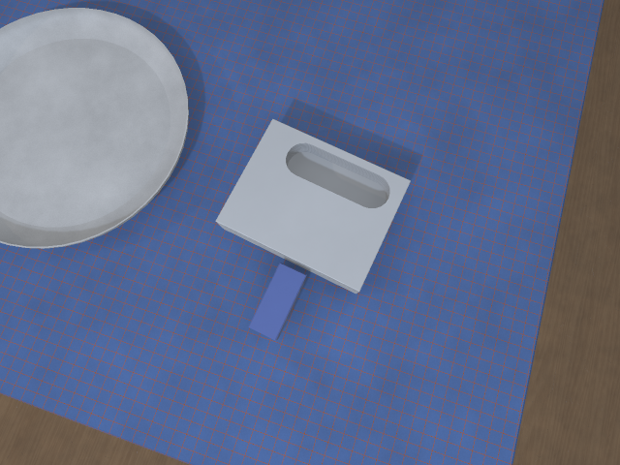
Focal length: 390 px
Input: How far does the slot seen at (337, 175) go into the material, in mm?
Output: 17mm.
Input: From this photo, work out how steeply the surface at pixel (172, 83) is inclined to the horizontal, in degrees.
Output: 25°.
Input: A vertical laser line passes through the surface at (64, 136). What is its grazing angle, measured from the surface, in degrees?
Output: 90°.
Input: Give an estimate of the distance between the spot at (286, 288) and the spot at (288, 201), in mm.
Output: 65mm.
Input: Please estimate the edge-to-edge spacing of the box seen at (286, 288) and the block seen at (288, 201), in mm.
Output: 5mm.
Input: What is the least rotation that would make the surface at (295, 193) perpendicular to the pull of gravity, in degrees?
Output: 0°.
